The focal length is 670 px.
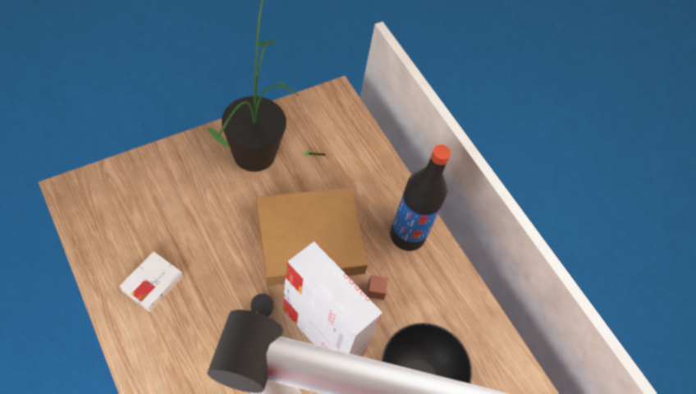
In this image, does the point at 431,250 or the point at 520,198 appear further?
the point at 520,198

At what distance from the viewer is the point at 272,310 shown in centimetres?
126.4

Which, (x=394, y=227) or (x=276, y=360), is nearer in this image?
(x=276, y=360)

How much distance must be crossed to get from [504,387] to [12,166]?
1895 millimetres

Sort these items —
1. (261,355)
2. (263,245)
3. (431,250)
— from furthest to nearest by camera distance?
(431,250) → (263,245) → (261,355)

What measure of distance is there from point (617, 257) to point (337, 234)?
4.985ft

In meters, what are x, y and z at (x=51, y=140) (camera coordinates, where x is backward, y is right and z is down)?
(-2.432, -1.069, -0.203)

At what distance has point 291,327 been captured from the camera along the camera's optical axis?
125.9 cm

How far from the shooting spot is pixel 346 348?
111.2 cm

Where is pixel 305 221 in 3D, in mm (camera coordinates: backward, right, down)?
(-1329, -83, 48)

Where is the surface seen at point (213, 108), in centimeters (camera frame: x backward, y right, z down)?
(-258.8, -51.5, -33.8)

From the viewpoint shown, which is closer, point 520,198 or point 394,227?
point 394,227

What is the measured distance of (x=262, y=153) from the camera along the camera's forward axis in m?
1.347

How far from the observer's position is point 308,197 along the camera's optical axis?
135.7cm

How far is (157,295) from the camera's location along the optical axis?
4.055 ft

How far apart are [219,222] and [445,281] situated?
1.530ft

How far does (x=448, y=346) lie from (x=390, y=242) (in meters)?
0.249

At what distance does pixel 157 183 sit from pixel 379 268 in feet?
1.592

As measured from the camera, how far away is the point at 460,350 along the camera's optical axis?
47.80 inches

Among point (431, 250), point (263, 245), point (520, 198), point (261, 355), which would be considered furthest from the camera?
point (520, 198)

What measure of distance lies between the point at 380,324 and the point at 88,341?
3.914 ft

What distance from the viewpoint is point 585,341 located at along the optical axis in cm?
123.3

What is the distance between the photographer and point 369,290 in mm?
1280
